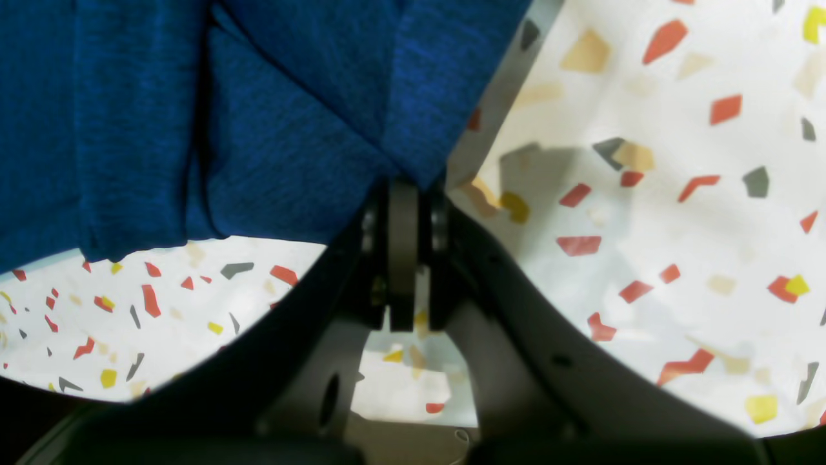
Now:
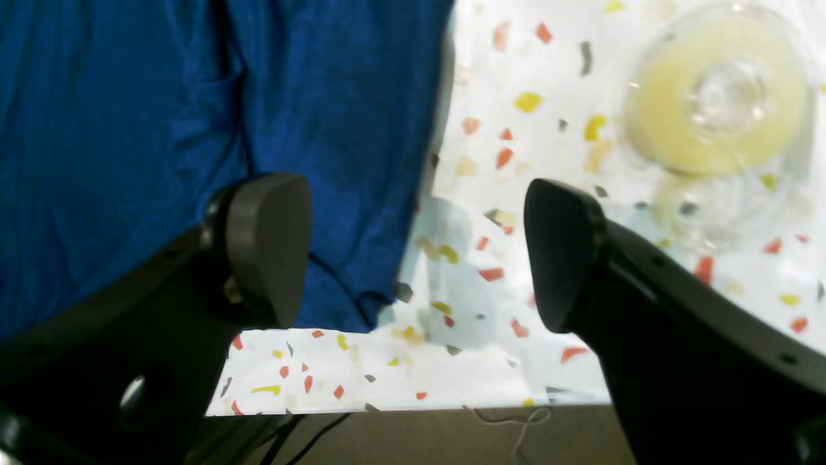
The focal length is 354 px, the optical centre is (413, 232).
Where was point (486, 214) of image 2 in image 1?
[600, 148]
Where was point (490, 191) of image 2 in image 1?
[619, 105]
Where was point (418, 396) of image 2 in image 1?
[429, 409]
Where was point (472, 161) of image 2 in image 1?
[603, 42]
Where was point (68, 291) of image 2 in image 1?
out of view
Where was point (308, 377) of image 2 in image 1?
hidden
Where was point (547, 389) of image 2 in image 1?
hidden
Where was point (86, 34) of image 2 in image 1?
out of view
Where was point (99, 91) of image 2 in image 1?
out of view
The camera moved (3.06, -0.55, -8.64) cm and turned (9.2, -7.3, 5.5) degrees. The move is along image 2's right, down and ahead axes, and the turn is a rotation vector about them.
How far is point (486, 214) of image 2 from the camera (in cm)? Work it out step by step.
Match in image 1: (600, 148)
Lens distortion: small
Corrected for the turn = (600, 148) rotated by (-9.2, 7.3, -5.5) degrees = (648, 182)
Parallax in x = 648 − 486 = 162 px
Pixels from centre = 648 − 413 = 235 px
Depth = (focal length × move right − pixels from centre × move ahead) / parallax = (354 × 3.06 − 235 × (-8.64)) / 162 = (1083.24 − (-2030.4)) / 162 = 3113.64 / 162 = 19.2 cm
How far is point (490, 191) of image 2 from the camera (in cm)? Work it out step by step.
Match in image 1: (619, 105)
Lens distortion: small
Corrected for the turn = (619, 105) rotated by (-9.2, 7.3, -5.5) degrees = (661, 137)
Parallax in x = 661 − 490 = 171 px
Pixels from centre = 661 − 413 = 248 px
Depth = (focal length × move right − pixels from centre × move ahead) / parallax = (354 × 3.06 − 248 × (-8.64)) / 171 = (1083.24 − (-2142.72)) / 171 = 3225.96 / 171 = 18.9 cm
